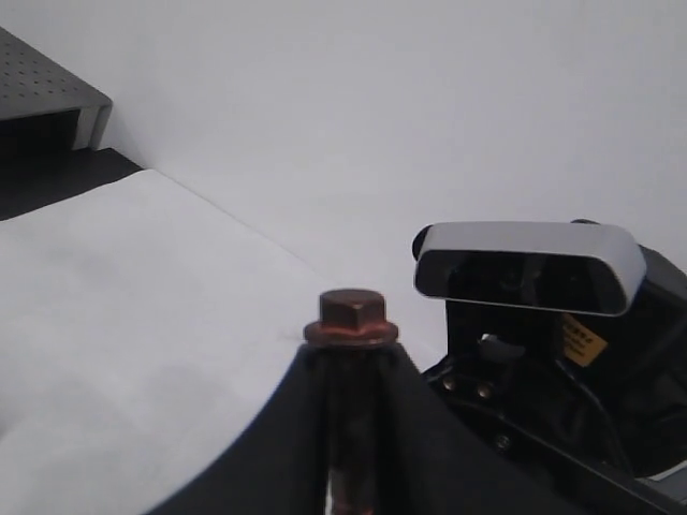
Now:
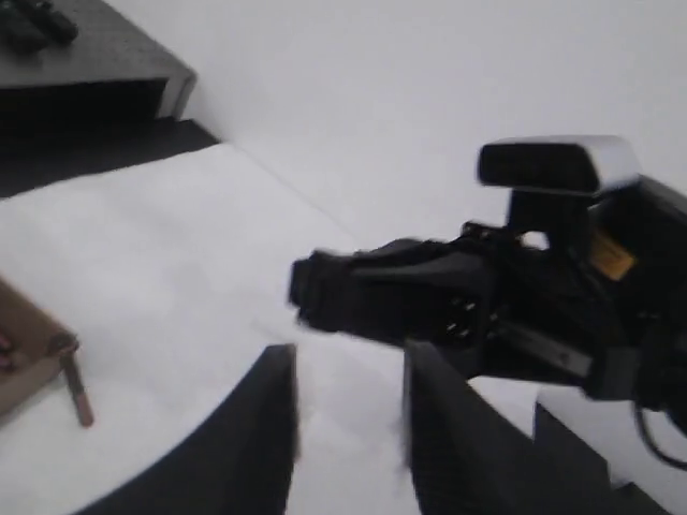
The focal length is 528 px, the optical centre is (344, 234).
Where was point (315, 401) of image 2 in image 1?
hidden
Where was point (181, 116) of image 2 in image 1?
[99, 145]
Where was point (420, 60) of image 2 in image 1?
[334, 74]
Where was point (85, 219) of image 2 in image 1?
[2, 265]
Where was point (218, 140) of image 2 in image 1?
[140, 166]
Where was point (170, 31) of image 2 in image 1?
[79, 60]
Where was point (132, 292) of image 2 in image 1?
[59, 336]
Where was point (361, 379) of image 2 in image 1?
hidden
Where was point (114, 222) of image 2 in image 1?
[34, 265]
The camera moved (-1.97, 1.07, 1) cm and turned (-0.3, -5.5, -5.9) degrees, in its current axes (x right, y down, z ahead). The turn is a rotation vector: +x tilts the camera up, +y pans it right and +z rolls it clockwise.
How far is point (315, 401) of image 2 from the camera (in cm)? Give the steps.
In image 1: hidden, so can't triangulate
Depth: about 51.3 cm
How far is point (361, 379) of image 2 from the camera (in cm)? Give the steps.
In image 1: hidden, so can't triangulate
Depth: about 57.0 cm
